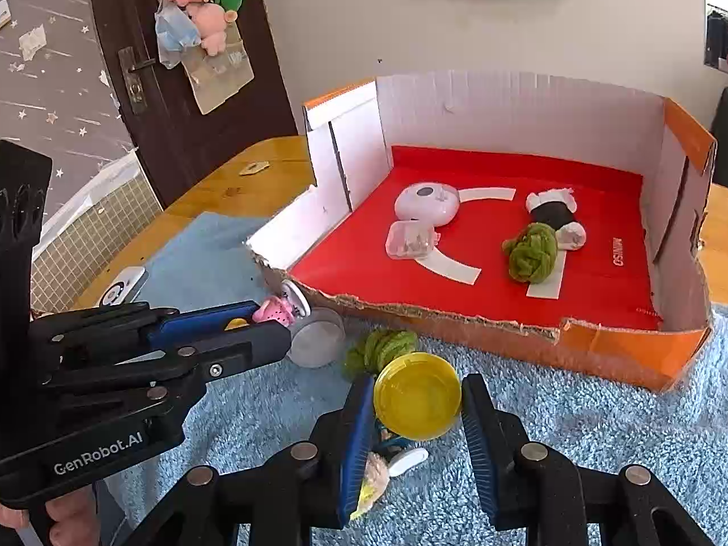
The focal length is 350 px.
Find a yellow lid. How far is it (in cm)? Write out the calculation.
Pixel: (417, 393)
Endpoints: (402, 435), (433, 354)
Size in the image = sqrt((433 - 402)^2 + (435 - 354)^2) = 87 px
Actual size ≈ 3.1 cm
Depth = focal length * actual size / size in the image = 350 * 3.1 / 87 = 12.5 cm
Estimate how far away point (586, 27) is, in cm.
80.1
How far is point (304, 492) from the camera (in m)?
0.067
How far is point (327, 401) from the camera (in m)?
0.184
